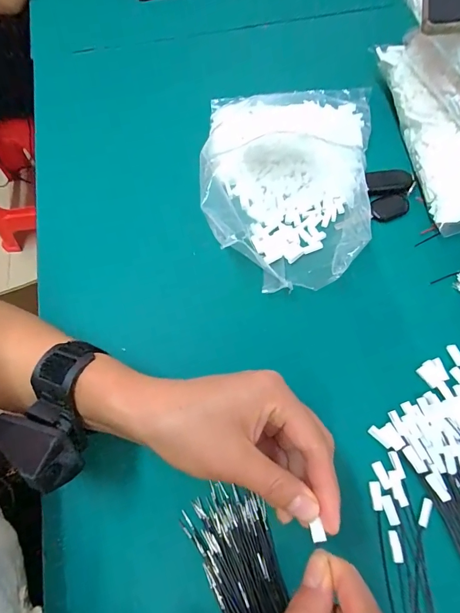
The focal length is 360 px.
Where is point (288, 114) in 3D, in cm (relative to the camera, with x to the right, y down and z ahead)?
(6.8, -22.3, 42.3)

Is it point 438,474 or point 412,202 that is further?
point 412,202

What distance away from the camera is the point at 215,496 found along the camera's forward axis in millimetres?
278

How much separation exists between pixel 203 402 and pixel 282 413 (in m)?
0.05

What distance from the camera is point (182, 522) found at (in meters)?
0.27

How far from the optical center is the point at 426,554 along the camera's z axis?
0.26 m

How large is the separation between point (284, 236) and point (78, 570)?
12.71 inches

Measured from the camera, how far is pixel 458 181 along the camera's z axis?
360mm

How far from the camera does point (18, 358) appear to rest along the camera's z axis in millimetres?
256

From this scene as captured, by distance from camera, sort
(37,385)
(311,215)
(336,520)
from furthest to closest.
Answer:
(311,215), (37,385), (336,520)

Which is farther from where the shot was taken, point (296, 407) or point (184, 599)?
point (184, 599)

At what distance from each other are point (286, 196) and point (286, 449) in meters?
0.26

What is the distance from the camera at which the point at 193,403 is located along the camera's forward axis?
0.695 ft

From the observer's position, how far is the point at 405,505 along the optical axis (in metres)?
0.27

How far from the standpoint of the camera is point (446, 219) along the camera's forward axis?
362 millimetres

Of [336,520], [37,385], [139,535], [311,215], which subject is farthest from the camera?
[311,215]

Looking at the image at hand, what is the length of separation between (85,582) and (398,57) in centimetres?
59.3

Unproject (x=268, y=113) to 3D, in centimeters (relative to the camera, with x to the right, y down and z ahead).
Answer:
(4.4, -22.4, 42.4)

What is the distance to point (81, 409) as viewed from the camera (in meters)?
0.23

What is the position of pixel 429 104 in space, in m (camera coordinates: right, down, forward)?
(0.213, -0.215, 0.390)

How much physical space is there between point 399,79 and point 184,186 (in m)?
0.69

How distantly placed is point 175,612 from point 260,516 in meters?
0.09

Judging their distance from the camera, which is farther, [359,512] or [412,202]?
[412,202]
